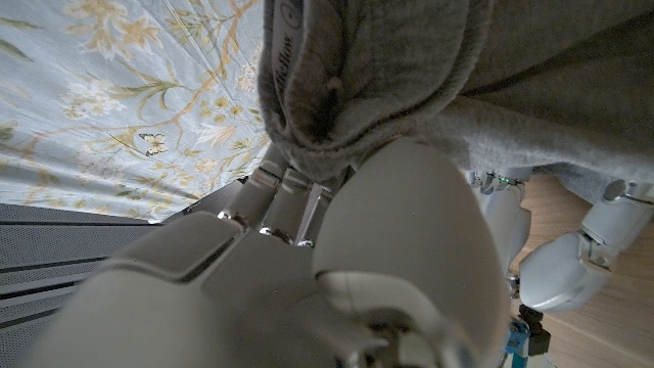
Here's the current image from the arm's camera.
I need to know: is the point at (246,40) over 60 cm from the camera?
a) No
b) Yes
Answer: a)
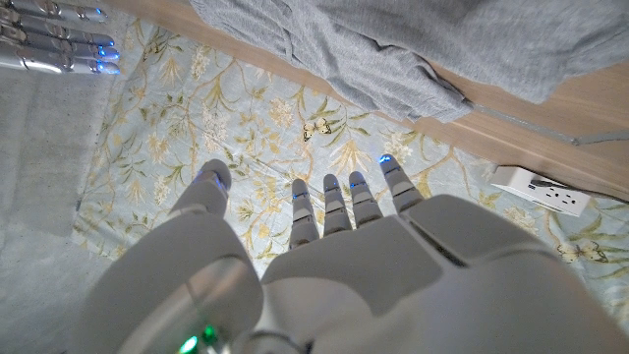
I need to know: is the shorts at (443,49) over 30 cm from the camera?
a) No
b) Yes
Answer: a)
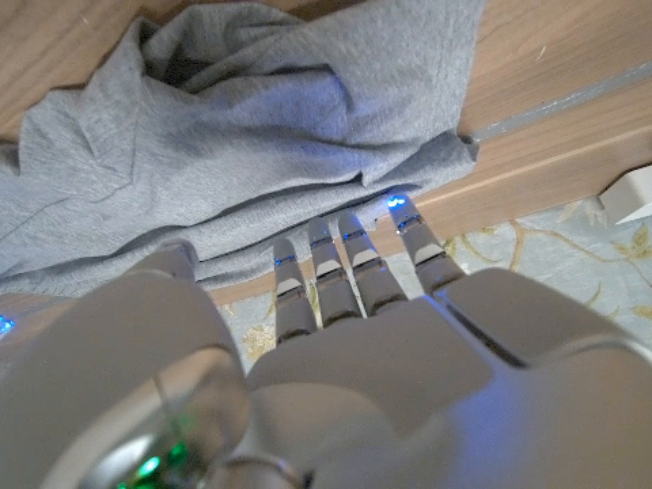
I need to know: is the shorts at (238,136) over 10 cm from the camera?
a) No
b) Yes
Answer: b)
